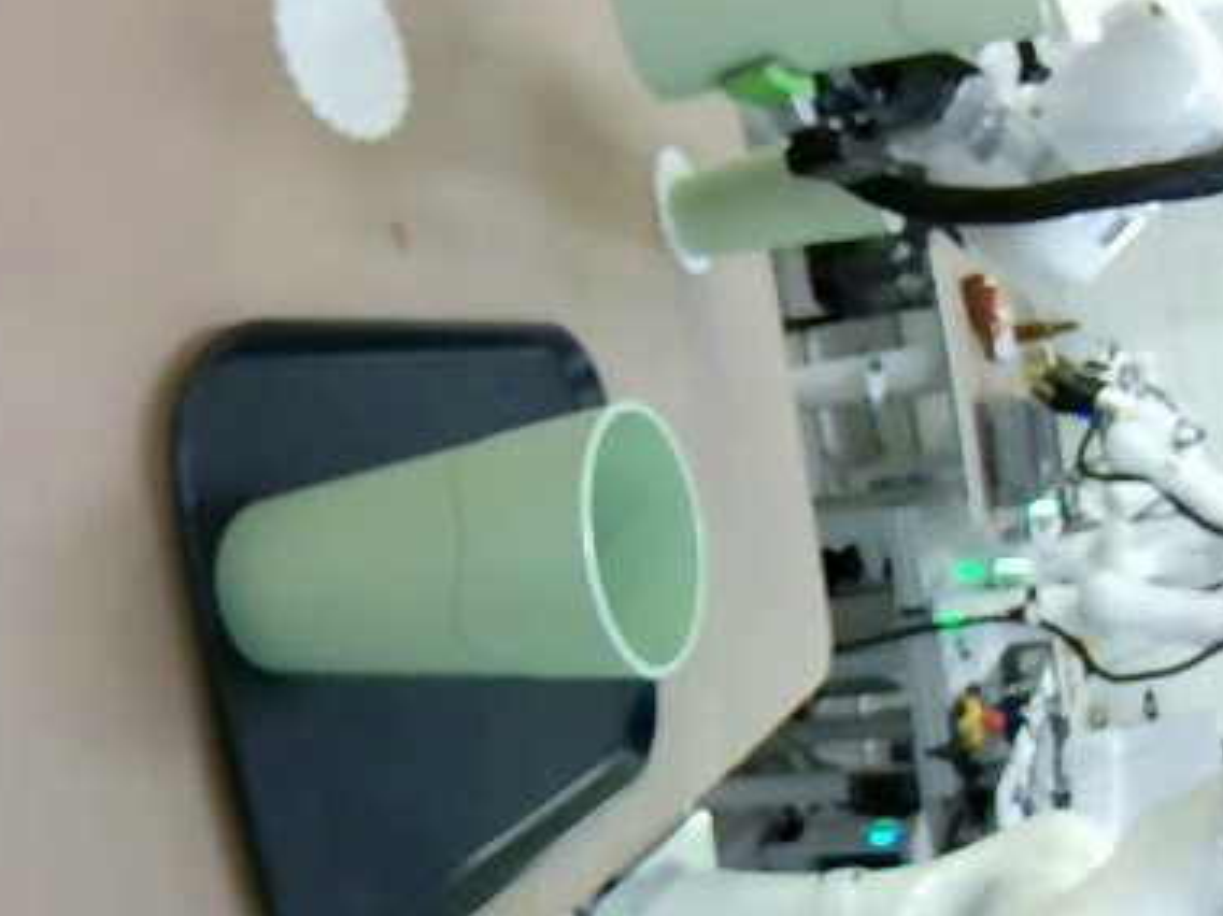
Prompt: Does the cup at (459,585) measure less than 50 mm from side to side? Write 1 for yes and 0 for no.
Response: 0

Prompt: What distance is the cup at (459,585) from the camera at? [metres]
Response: Close to 0.351 m.

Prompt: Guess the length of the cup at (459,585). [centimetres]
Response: Somewhere around 17.4 cm.

